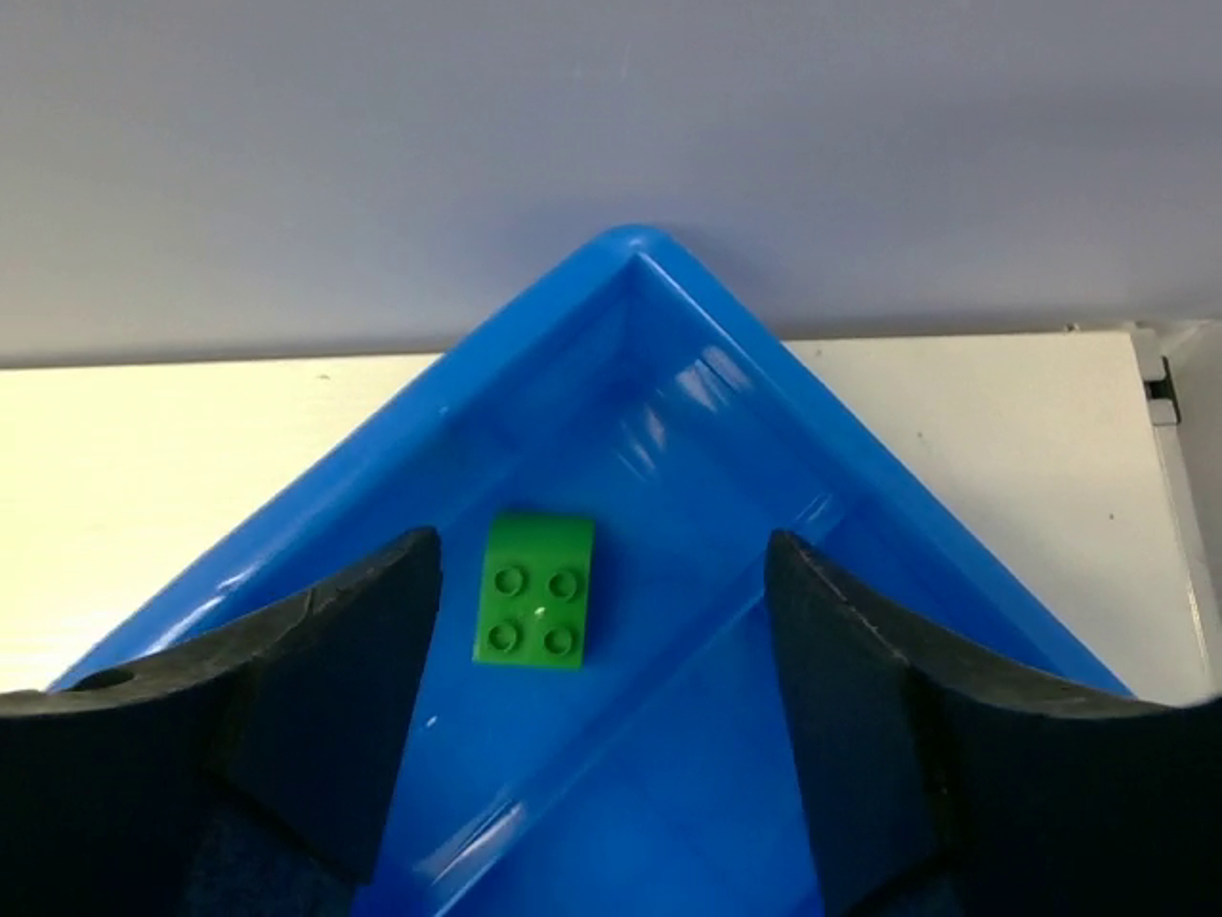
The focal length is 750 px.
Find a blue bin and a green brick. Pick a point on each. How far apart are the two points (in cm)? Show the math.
Blue bin: at (625, 784), depth ≈ 23.1 cm
Green brick: at (537, 558), depth ≈ 22.4 cm
Difference in the image plane ≈ 7.5 cm
Depth difference = 23.1 - 22.4 = 0.7 cm
Straight-line distance = sqrt(difference in the image plane^2 + depth difference^2) = sqrt(7.5^2 + 0.7^2) = 7.5 cm
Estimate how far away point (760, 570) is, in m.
0.246
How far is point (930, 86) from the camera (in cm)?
15.3
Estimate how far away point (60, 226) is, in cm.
17.9
